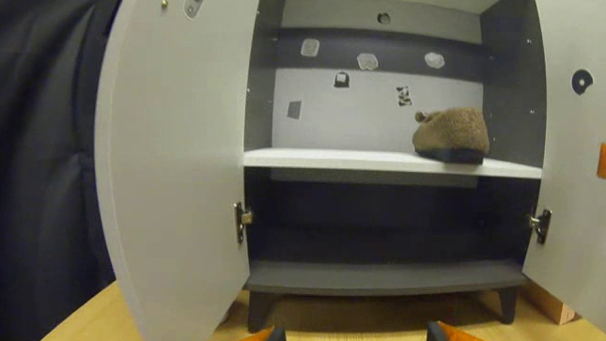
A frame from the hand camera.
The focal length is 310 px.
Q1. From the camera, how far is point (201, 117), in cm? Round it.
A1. 29 centimeters

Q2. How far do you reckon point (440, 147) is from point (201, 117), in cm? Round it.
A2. 32 centimeters

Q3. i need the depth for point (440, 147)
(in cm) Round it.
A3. 40 centimeters

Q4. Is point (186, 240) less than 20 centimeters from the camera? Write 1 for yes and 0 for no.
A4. 0

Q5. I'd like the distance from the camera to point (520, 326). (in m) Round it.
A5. 0.38 meters

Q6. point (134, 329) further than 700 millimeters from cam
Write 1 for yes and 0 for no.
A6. 0

